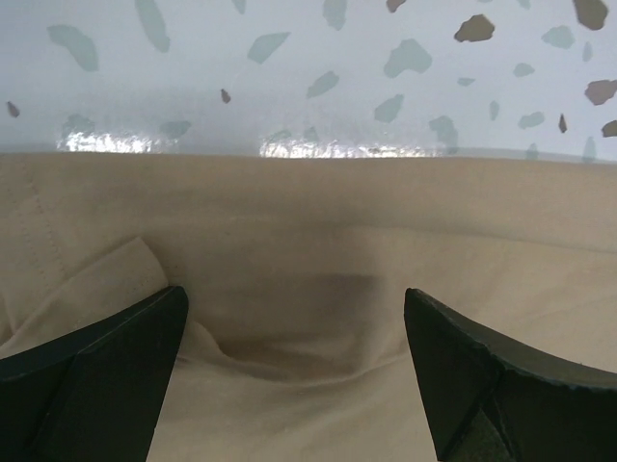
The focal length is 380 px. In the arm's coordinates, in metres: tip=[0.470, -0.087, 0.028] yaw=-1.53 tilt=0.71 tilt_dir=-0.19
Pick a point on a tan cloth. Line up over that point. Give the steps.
Tan cloth: at (296, 255)
Where the gripper would land: (289, 285)
Offset right in the picture ≈ 0.004 m
Offset up in the picture ≈ 0.014 m
Picture right, in the arm's axes = (cos(yaw), sin(yaw)) = (cos(-1.53), sin(-1.53)) = (0.041, -0.999)
Picture up, in the arm's axes = (-sin(yaw), cos(yaw)) = (0.999, 0.041)
Move = offset right × picture right + offset up × picture up = 0.004 × (0.041, -0.999) + 0.014 × (0.999, 0.041) = (0.014, -0.003) m
New position = tip + move = (0.470, -0.087) + (0.014, -0.003) = (0.484, -0.090) m
Length of the move = √(0.014² + (-0.003)²) = 0.014 m
Lined up already (within 0.02 m)? 0.014 < 0.02, so yes
